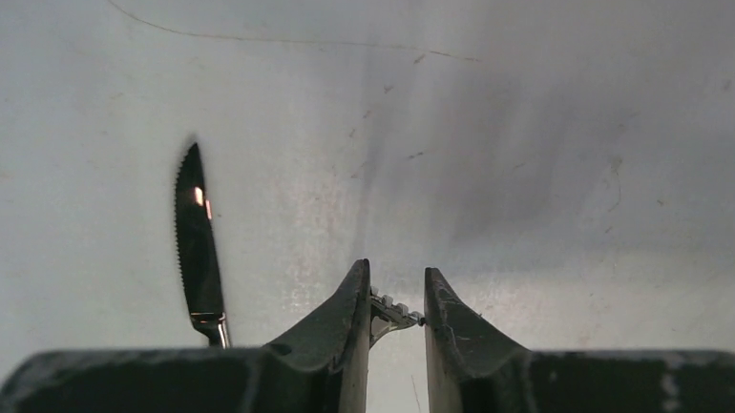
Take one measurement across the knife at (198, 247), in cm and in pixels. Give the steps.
Physical size ≈ 1.9 cm
Opposite edges: (177, 250), (213, 245)
Apparent size = √((213 − 177)² + (250 − 245)²) = 36 px
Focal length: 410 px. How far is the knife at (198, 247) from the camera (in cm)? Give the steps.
Distance = focal length × physical size / apparent size = 410 × 1.9 / 36 = 21.6 cm
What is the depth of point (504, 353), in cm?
7.6
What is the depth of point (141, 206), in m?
0.196
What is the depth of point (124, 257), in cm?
21.0
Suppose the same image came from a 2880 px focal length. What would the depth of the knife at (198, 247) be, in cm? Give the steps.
Distance = focal length × physical size / apparent size = 2880 × 1.9 / 36 = 152.0 cm
